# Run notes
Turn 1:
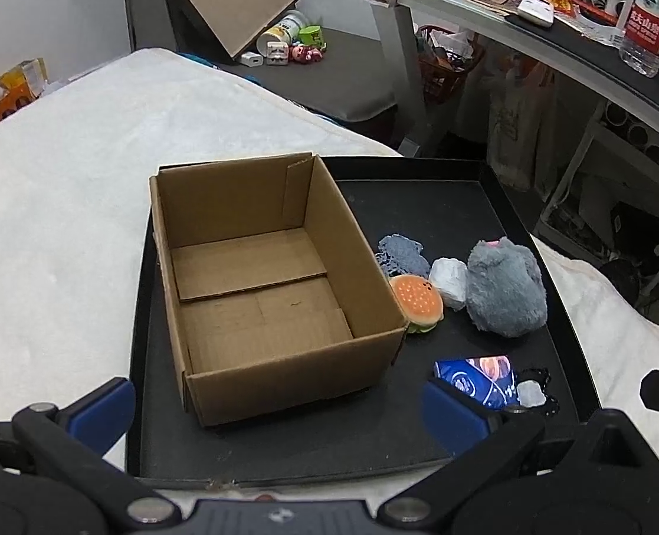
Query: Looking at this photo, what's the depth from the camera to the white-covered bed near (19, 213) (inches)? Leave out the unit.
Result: 17.8
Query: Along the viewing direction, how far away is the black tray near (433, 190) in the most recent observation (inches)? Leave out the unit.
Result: 21.5
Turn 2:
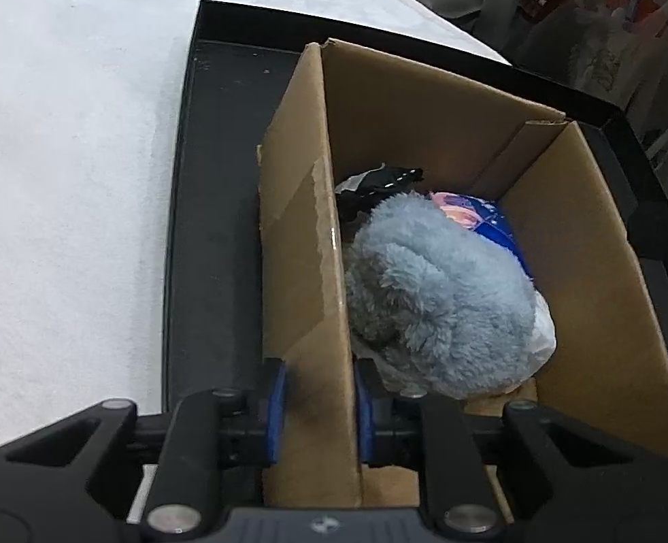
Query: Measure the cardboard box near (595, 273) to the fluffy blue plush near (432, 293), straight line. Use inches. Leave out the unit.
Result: 4.1
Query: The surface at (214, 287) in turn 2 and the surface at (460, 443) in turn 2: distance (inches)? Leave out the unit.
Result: 7.1
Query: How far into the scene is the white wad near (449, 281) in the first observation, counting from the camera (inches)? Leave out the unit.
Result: 16.5
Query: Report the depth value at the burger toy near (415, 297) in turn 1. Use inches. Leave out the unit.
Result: 15.7
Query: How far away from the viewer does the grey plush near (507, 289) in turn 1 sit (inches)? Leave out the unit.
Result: 14.9
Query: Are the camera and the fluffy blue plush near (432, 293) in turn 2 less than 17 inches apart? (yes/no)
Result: Yes
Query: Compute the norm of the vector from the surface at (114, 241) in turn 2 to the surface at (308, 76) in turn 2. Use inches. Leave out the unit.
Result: 5.0
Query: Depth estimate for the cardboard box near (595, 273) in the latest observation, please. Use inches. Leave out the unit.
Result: 9.1
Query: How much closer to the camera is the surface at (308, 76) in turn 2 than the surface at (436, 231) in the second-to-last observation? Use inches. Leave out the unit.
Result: 12.2
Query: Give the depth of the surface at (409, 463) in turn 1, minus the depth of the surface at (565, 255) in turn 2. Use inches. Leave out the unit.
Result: 2.2
